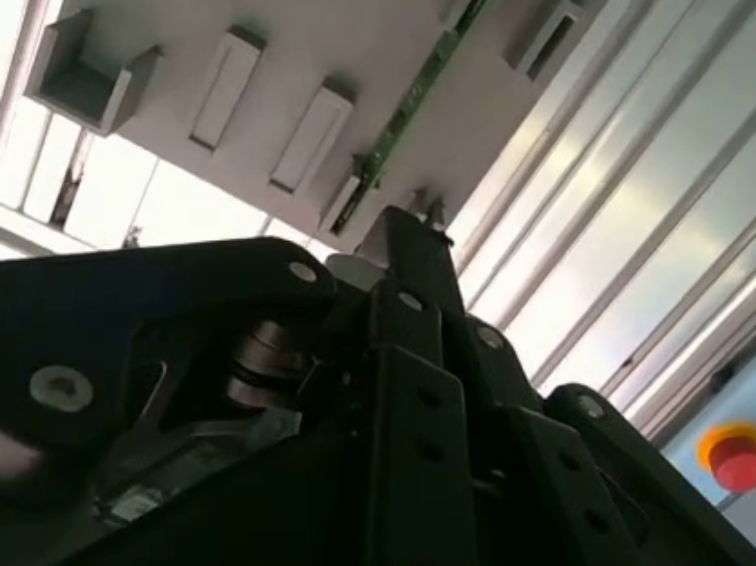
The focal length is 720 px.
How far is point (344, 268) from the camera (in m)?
0.136
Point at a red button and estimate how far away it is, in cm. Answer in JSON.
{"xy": [738, 465], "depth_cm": 37.3}
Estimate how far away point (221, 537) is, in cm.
7.0
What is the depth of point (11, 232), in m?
0.388
